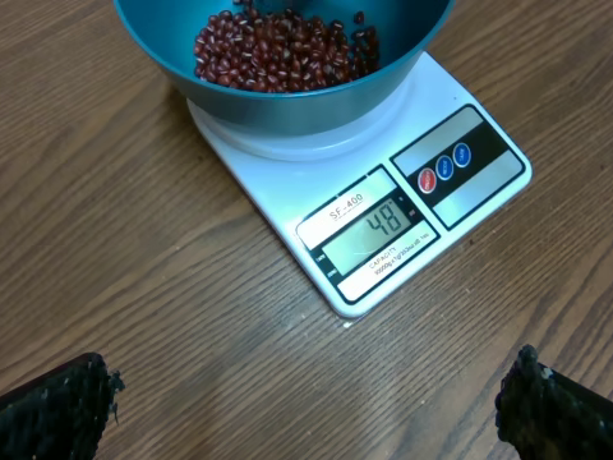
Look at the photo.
How far from the tips of my gripper is the blue bowl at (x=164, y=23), in centimeters? Roughly is fine.
22 cm

Fingertips to the white scale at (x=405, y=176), what's the distance, in centimeters? Roughly is fine.
17 cm

